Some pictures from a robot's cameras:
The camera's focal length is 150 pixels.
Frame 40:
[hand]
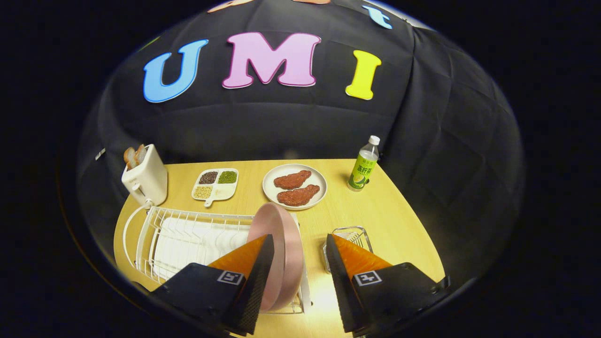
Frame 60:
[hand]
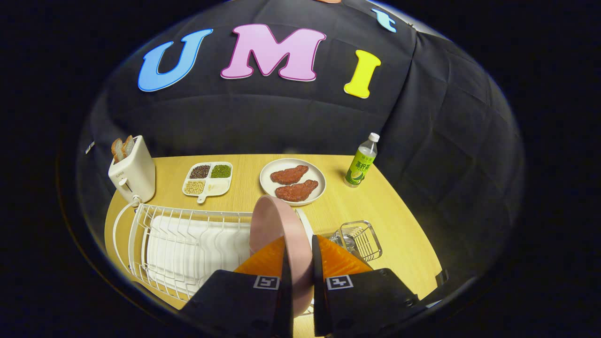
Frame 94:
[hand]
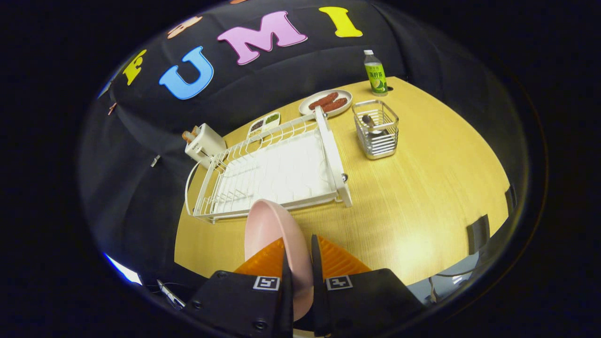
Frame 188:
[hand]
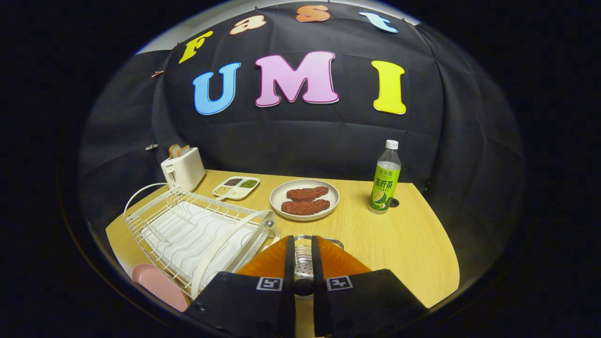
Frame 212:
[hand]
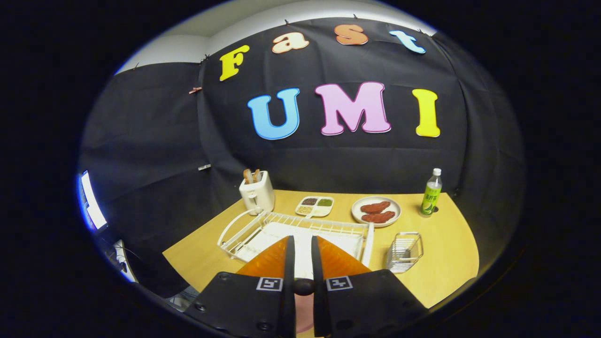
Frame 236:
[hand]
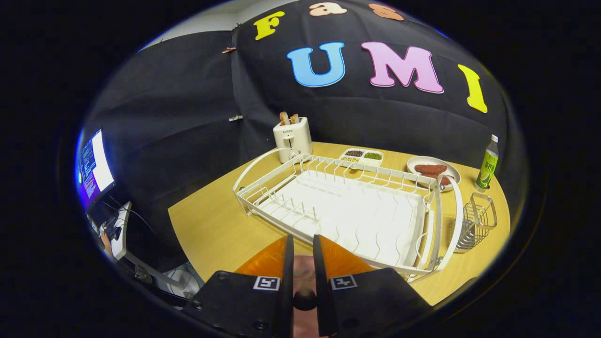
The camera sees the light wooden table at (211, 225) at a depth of 32.7 centimetres.
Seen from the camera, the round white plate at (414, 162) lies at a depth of 44.3 centimetres.
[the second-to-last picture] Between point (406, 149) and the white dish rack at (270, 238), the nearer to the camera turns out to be the white dish rack at (270, 238).
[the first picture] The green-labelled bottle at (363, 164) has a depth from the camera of 42.9 centimetres.
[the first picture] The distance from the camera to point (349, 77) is 49.2 centimetres.
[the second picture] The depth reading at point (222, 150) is 56.2 centimetres.
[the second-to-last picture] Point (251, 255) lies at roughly 41.1 centimetres from the camera.
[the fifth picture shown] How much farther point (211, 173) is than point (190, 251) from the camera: 52.4 centimetres.
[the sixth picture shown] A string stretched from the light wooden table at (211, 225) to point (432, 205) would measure 56.2 centimetres.
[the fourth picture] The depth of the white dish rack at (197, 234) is 28.2 centimetres.
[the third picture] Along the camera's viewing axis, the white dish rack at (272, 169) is 42.2 centimetres out.
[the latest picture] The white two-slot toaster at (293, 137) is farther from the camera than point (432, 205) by 24.2 centimetres.
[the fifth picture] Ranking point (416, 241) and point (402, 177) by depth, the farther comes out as point (402, 177).
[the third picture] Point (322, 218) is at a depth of 28.2 centimetres.
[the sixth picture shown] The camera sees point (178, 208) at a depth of 41.6 centimetres.
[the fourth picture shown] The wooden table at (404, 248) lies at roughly 24.0 centimetres from the camera.
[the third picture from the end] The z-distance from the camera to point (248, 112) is 58.6 centimetres.
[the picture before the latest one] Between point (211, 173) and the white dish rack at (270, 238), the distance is 73.7 centimetres.
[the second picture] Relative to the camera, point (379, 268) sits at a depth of 27.2 centimetres.
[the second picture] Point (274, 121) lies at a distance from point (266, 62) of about 27.8 centimetres.
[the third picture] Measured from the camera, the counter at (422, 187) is 22.7 centimetres away.
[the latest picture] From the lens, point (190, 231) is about 30.6 centimetres away.
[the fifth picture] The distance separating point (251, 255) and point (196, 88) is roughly 128.6 centimetres.
